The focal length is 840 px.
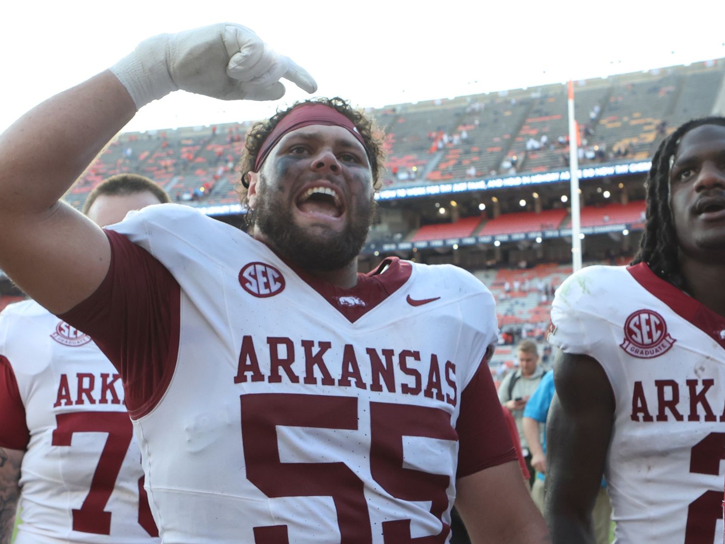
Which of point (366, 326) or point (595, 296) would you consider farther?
point (595, 296)

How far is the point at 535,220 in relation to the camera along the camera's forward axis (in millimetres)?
32011

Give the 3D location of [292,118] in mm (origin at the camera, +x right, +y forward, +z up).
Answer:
(-199, 2368, 434)

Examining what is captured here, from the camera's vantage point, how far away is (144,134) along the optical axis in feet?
144

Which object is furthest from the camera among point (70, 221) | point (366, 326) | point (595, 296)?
point (595, 296)

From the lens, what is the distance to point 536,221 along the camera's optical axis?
105ft

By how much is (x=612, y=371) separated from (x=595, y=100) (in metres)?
35.9

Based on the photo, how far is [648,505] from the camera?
102 inches

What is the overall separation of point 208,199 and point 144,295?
3414cm

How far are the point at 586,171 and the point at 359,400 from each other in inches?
1125

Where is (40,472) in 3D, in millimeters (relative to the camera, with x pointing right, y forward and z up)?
(-1133, 2922, -704)

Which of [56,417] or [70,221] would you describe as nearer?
[70,221]

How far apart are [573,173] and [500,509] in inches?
604

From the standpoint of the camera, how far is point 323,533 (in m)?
1.87

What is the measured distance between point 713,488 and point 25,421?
232 cm

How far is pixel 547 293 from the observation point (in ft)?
95.2

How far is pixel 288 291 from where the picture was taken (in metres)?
2.12

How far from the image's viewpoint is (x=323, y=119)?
2.35 metres

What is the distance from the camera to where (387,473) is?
6.63 ft

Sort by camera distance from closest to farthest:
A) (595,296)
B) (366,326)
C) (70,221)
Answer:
(70,221) → (366,326) → (595,296)

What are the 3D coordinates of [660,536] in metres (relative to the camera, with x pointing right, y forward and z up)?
(0.89, 2.54, -0.79)

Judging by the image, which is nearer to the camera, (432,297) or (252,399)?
(252,399)

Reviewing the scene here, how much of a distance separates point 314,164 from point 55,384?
4.55 feet
